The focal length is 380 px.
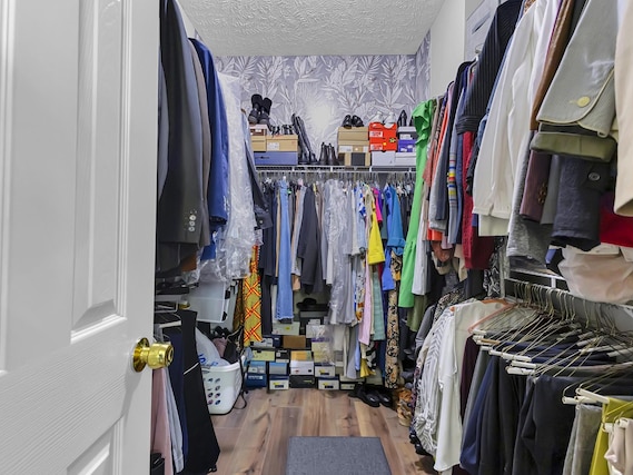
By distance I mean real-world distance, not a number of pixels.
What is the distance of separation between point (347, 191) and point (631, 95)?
2.18 metres

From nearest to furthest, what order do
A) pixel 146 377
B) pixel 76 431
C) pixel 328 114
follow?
pixel 76 431
pixel 146 377
pixel 328 114

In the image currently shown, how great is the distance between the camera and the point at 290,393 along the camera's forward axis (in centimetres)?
280

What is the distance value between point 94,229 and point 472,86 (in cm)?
127

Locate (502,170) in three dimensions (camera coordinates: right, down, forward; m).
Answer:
(0.52, -0.19, 1.07)

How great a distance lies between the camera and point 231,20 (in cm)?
272

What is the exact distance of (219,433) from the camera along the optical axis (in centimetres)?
222

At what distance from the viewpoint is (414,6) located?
2557 mm

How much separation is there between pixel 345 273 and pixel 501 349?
5.10 feet

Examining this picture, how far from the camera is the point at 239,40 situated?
2974 mm

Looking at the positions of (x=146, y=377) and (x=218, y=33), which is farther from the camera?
(x=218, y=33)

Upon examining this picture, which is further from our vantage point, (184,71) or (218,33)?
(218,33)

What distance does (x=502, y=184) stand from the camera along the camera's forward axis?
107 cm

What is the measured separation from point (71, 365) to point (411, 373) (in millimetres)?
2275

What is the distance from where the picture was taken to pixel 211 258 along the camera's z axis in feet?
4.28

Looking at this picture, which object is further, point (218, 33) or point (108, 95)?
point (218, 33)

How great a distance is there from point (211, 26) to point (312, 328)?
2385 millimetres

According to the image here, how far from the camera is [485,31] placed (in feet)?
6.20

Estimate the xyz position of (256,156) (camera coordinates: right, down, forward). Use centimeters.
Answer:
(-45, -60, 279)

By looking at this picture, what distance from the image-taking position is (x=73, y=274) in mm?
455

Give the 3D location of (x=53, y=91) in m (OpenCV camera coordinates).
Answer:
(-0.29, -0.16, 0.41)

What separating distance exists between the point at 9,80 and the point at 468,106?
1.33 meters

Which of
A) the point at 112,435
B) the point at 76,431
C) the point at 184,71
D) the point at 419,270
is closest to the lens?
the point at 76,431
